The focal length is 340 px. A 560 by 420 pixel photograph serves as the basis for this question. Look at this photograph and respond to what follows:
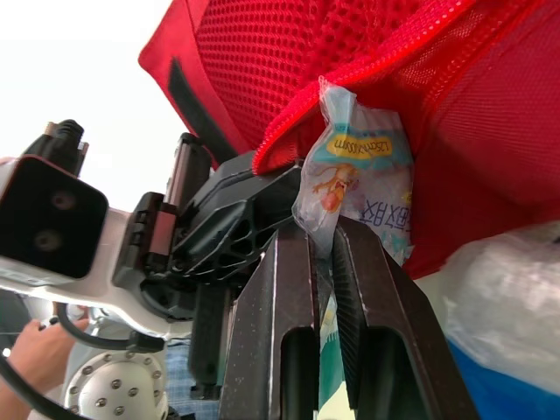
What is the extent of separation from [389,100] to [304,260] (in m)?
0.061

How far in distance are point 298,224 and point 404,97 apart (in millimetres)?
52

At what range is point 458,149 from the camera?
0.353 ft

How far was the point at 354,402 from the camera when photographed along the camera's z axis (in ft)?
0.221

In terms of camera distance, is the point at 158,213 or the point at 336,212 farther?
the point at 158,213

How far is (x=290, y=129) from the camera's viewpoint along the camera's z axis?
0.095 m

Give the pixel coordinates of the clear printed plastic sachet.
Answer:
[353,167]

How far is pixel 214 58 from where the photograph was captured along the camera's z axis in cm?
14.3

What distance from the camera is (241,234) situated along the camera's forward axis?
107mm

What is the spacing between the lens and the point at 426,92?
0.096 meters

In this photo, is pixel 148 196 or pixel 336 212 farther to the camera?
pixel 148 196

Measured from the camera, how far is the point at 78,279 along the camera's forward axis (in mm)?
128

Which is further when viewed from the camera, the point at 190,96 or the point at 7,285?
the point at 190,96

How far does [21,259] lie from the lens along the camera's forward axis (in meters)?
0.111

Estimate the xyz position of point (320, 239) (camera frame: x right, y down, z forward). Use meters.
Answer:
(0.009, 0.007, 0.084)

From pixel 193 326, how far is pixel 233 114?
0.090m

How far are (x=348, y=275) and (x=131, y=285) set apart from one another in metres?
0.097

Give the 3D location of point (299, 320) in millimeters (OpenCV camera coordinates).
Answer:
(3, 19, 59)
